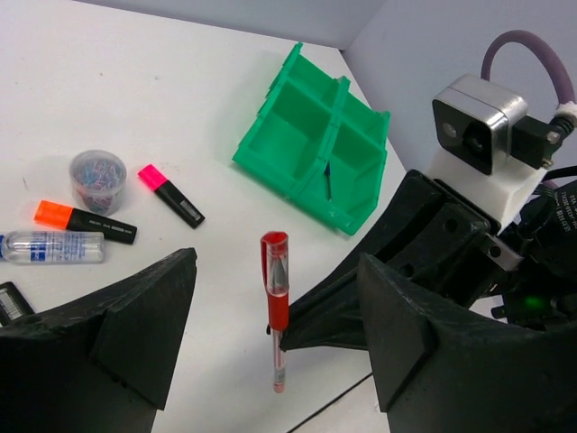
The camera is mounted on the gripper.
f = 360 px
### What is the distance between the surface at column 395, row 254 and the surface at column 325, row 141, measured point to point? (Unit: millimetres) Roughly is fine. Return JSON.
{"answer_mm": 406}

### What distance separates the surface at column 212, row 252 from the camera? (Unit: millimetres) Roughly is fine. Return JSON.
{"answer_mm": 483}

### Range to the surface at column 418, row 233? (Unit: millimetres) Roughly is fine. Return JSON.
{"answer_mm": 205}

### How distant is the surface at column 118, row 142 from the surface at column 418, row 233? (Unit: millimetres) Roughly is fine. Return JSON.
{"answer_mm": 427}

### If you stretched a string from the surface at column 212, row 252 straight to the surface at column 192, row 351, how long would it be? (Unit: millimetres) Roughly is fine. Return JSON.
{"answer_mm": 130}

